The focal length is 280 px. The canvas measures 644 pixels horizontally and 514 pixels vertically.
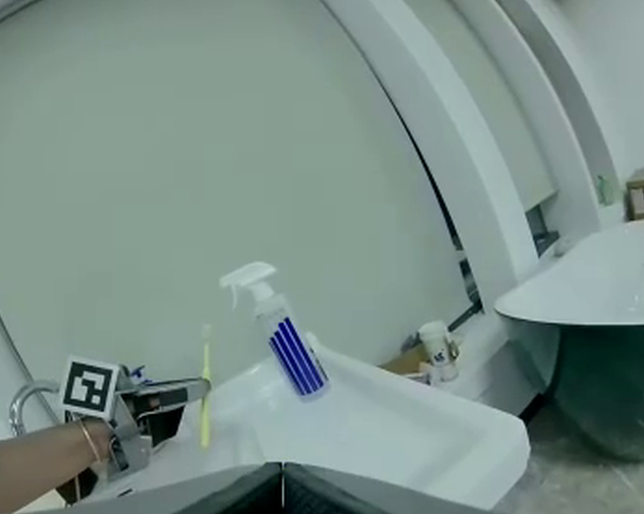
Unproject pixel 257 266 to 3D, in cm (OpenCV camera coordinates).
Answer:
(-10.1, 1.3, 43.4)

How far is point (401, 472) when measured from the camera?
203mm

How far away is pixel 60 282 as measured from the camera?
1.963 feet

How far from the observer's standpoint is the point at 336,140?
101.4cm

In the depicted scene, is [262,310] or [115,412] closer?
[115,412]

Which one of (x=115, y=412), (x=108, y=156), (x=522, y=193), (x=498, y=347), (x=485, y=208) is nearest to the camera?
(x=115, y=412)

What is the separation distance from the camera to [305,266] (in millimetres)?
891

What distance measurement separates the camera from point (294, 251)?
2.902 ft

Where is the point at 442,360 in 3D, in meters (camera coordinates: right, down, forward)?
(0.390, 0.311, 0.821)

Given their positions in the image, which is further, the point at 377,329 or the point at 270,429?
the point at 377,329

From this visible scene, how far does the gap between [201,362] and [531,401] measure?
49.67 inches

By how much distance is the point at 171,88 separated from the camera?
813 millimetres

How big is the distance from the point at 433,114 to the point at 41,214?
1337 millimetres

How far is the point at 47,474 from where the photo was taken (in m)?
0.159

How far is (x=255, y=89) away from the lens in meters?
0.923

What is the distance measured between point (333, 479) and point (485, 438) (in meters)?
0.179

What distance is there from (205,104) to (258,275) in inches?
28.60

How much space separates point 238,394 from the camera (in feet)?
1.736

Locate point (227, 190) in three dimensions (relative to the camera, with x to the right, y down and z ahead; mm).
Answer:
(-278, -209, 831)

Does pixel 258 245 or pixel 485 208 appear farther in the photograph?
pixel 485 208

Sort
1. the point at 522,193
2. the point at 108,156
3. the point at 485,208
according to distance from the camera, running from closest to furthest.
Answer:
the point at 108,156 → the point at 485,208 → the point at 522,193

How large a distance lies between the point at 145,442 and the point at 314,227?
768mm

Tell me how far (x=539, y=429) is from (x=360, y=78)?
1.553m
